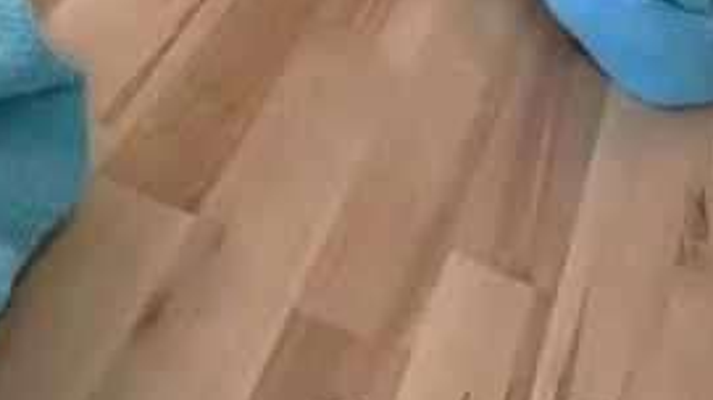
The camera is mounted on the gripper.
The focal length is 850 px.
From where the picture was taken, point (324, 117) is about 34.7 centimeters away.
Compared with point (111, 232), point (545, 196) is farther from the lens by 5.4 centimeters.
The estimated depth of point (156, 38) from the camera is 35.2 centimeters.
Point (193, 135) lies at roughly 32.6 centimeters from the camera.
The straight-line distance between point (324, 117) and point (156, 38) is 7.4 centimeters.
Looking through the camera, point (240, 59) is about 35.6 centimeters away.
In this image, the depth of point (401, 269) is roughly 31.0 centimeters.
